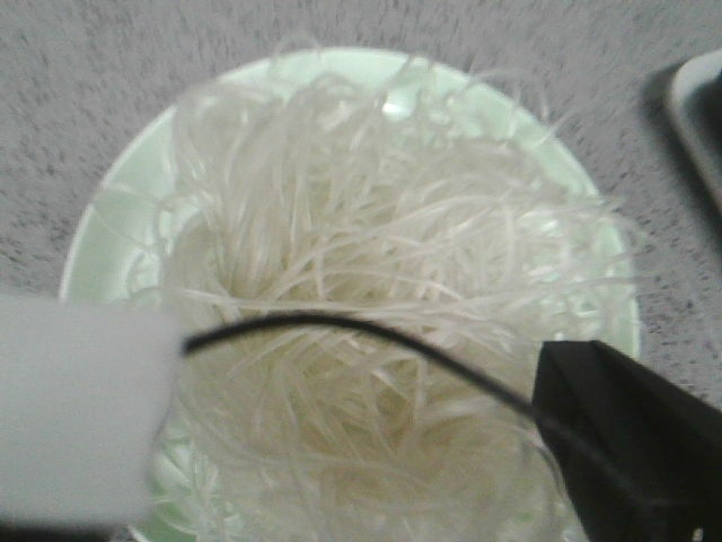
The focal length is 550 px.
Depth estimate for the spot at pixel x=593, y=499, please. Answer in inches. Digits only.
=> 3.1
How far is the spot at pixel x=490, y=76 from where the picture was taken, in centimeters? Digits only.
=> 22.1
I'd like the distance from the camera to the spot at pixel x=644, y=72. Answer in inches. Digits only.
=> 9.1
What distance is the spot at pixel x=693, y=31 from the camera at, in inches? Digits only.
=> 9.5
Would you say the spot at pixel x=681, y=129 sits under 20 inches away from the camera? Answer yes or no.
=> Yes
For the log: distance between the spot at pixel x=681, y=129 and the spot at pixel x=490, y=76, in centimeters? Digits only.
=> 8.1
